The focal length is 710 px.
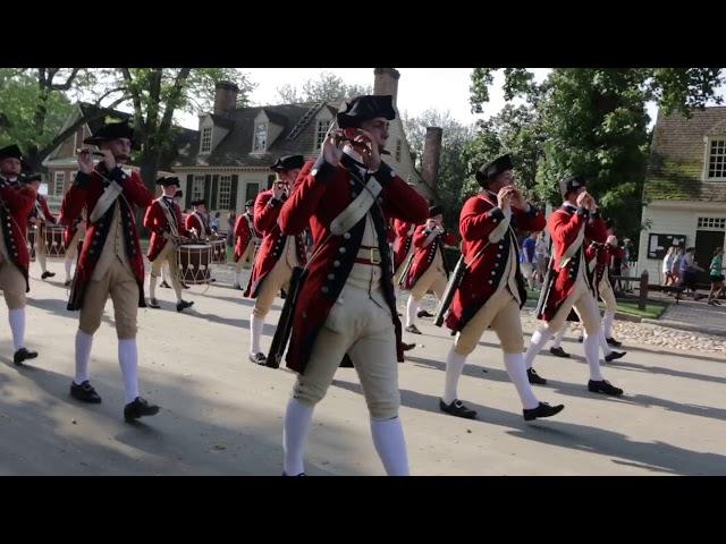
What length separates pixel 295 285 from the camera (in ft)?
13.3

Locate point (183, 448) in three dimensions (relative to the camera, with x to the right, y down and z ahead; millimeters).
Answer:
(-1248, 1224, 4922)

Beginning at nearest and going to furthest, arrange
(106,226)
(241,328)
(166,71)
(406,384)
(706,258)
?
1. (106,226)
2. (406,384)
3. (241,328)
4. (706,258)
5. (166,71)

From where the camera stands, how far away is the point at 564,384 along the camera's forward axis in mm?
8023

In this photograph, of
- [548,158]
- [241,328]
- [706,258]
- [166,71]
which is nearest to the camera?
[241,328]

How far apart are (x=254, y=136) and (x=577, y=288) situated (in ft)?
117

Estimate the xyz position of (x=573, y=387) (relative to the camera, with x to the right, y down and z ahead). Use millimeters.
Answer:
(2346, 1283, 7906)

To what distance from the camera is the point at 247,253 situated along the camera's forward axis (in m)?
16.0

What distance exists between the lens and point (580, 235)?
755 cm

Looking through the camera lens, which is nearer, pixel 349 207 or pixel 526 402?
pixel 349 207

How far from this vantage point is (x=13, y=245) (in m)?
7.23

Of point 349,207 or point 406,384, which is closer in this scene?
point 349,207

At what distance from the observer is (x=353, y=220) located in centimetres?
391

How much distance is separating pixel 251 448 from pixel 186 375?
7.91 feet

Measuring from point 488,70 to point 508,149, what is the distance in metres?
17.4

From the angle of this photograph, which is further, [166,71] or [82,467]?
[166,71]

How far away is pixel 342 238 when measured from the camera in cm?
393

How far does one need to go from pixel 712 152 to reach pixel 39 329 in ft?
95.2

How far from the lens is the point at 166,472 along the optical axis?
174 inches

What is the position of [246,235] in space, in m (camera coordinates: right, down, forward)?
(-2.61, -0.83, 15.94)

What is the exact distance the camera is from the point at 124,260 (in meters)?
5.60

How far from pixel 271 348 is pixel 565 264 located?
4.33 m

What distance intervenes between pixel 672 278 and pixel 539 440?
22840 millimetres
